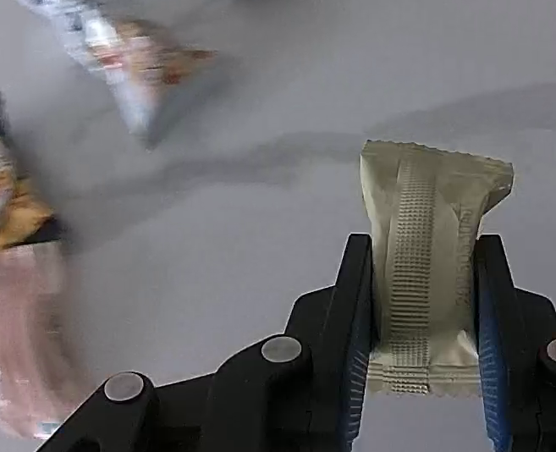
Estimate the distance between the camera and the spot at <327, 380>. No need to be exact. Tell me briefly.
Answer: Looks like 3 in.
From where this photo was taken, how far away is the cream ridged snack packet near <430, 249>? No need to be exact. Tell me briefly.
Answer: 4 in, roughly.
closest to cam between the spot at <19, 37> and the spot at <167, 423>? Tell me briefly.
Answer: Pretty sure it's the spot at <167, 423>.
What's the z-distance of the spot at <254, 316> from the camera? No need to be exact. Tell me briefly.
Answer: Around 7 in.
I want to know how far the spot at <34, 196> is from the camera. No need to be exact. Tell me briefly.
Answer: 8 in or so.
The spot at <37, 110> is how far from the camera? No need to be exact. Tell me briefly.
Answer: It's 9 in away.
